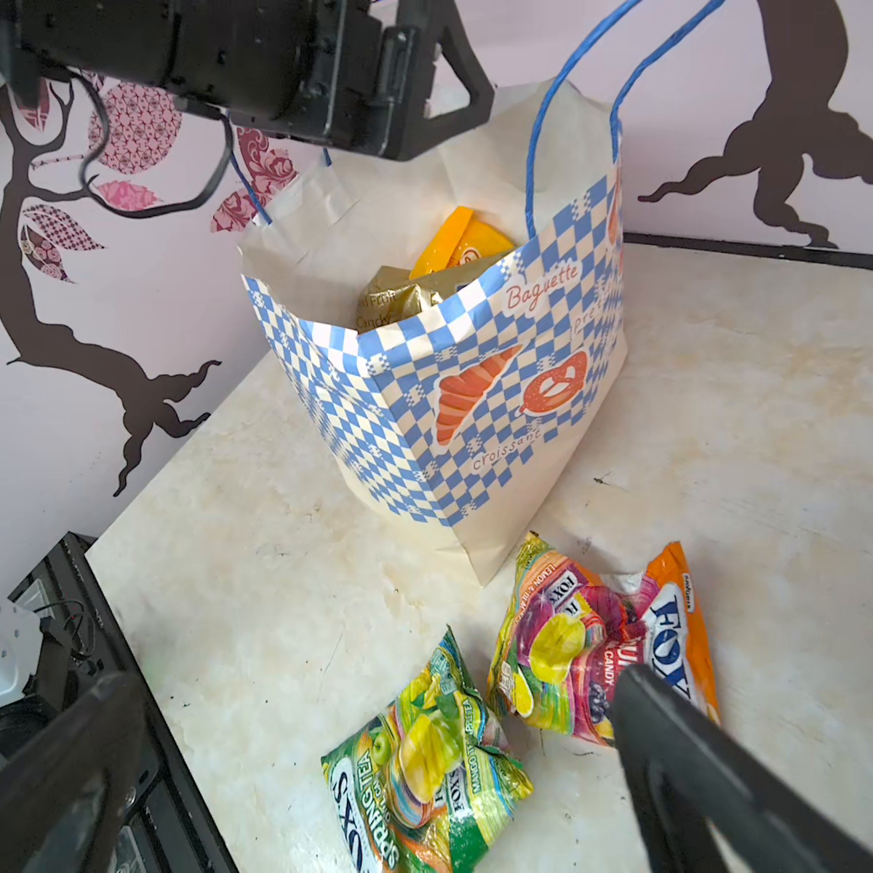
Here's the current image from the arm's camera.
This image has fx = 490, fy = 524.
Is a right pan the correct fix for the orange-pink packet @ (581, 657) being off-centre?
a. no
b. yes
b
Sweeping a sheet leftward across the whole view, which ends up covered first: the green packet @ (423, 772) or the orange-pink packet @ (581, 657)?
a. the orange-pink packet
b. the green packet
a
